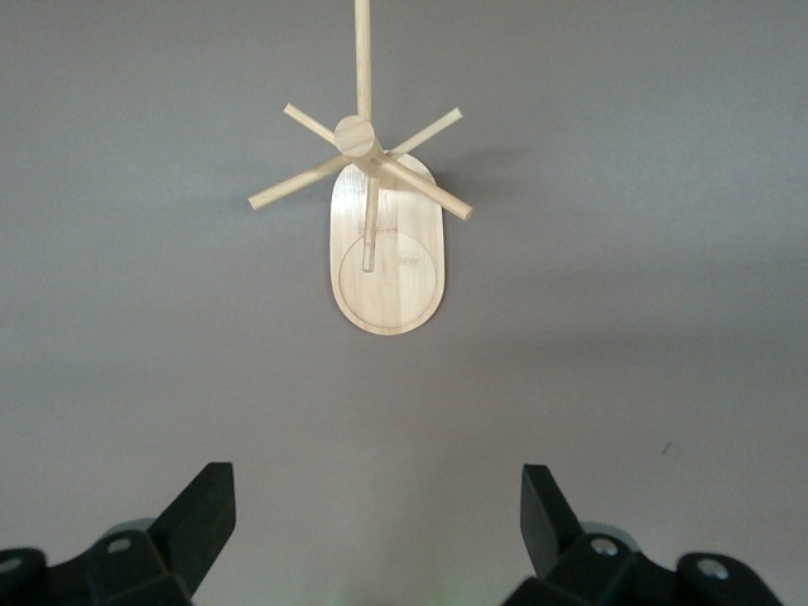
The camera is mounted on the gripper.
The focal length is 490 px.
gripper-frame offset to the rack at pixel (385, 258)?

Left by 17mm, up by 85mm, forward by 434mm

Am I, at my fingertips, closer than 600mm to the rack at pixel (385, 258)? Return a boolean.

True

